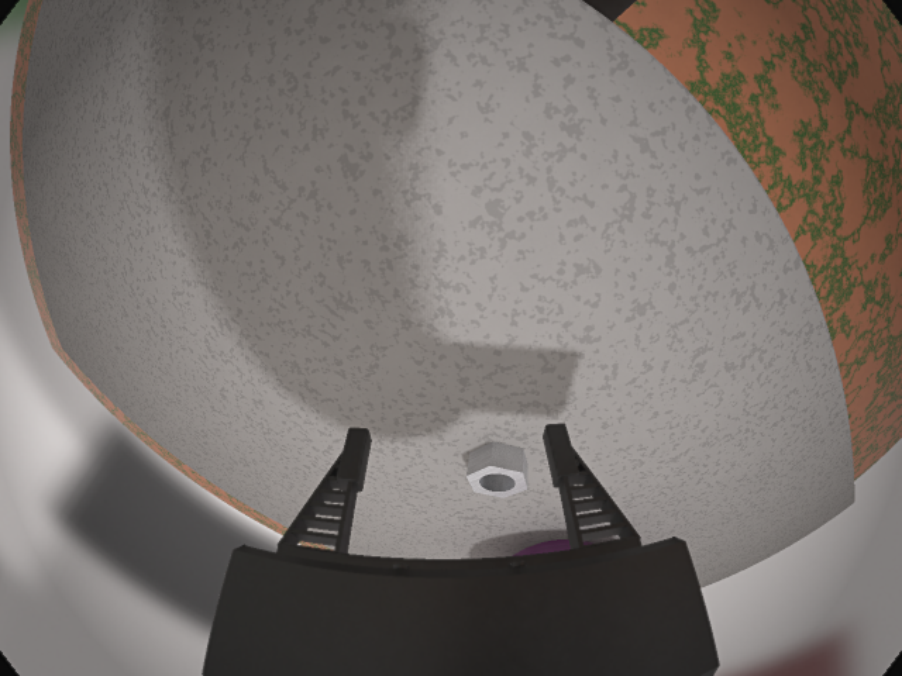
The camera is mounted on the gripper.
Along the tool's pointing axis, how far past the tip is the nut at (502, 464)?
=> Still 0.030m.
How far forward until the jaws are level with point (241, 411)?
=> Approx. 0.083m.
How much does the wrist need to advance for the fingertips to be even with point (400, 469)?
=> Looks like 0.059m.
